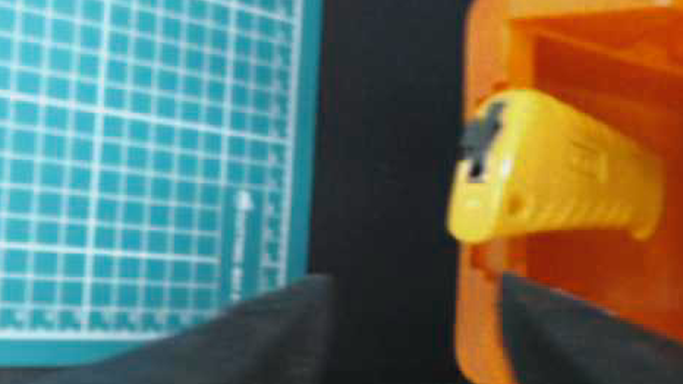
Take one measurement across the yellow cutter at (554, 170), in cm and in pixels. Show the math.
Real span ≈ 3.3 cm
Edges: (552, 97), (557, 230)
Span in pixels = √((557 - 552)² + (230 - 97)²) = 133 px
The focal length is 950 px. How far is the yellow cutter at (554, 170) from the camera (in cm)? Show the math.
Distance from the camera = focal length · real span / span in pixels = 950 · 3.3 / 133 = 23.6 cm
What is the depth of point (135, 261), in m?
0.335
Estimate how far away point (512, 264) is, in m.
0.241
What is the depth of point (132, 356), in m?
0.100
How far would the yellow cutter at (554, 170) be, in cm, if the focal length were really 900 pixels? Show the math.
Distance from the camera = focal length · real span / span in pixels = 900 · 3.3 / 133 = 22.3 cm
